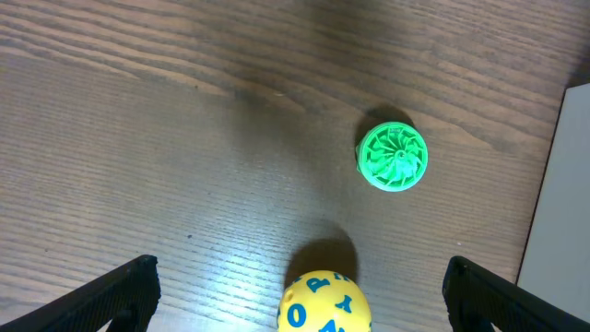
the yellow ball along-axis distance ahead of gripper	2.4 inches
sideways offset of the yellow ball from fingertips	0.7 inches to the right
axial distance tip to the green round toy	5.2 inches
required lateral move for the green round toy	right
